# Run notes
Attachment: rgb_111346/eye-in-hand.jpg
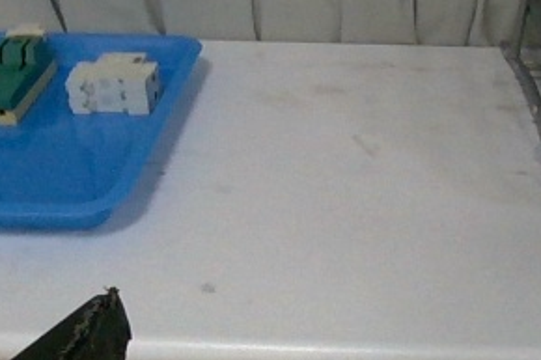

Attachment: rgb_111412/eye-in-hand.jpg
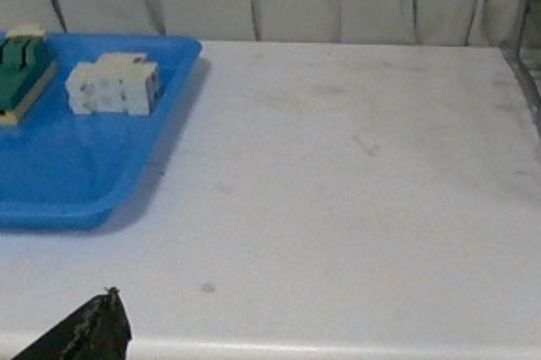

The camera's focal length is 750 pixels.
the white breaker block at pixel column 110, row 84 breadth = 84 millimeters
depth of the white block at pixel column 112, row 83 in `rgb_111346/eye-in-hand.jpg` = 678 millimeters
